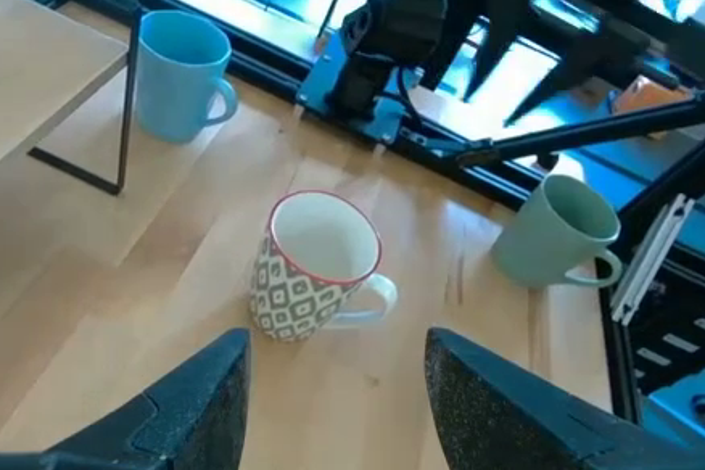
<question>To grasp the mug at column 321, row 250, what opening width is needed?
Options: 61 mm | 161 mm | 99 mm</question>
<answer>99 mm</answer>
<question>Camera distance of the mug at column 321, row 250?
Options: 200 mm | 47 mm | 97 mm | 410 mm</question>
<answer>410 mm</answer>
